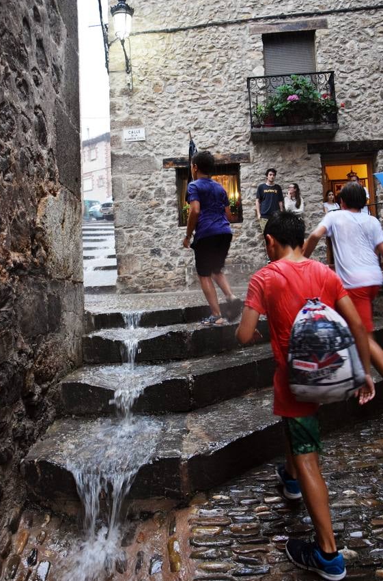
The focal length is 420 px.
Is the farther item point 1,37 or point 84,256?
point 84,256

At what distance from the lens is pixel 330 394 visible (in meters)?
1.59

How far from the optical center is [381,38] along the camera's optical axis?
8.01 meters

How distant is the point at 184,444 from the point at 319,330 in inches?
45.4

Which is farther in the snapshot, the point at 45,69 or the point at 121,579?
the point at 45,69

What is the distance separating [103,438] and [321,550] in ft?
4.50

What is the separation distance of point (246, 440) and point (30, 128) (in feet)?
7.44

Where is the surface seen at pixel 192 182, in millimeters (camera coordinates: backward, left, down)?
(-3673, -6, -943)

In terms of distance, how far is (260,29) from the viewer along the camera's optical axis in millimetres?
8125

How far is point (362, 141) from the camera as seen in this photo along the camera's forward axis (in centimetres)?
802

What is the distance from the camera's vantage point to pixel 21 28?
241 centimetres

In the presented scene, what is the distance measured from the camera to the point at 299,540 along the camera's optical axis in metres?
1.82

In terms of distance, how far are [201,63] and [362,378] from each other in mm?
8146

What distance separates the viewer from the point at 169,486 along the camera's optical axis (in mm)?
2191

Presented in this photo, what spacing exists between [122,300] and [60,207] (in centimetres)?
284

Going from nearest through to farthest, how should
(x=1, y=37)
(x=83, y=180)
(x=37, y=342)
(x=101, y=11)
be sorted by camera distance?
1. (x=1, y=37)
2. (x=37, y=342)
3. (x=101, y=11)
4. (x=83, y=180)

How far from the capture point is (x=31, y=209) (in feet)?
8.42

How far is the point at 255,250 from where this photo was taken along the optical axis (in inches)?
319

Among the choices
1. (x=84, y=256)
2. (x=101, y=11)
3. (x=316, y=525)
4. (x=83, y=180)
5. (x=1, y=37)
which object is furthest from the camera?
(x=83, y=180)

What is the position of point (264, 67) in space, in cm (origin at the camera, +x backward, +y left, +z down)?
(-827, -144, -439)

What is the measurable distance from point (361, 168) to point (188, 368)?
7874 mm

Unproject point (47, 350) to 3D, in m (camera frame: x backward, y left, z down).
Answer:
(-2.76, 0.95, 0.39)

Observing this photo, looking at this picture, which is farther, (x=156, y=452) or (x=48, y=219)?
(x=48, y=219)
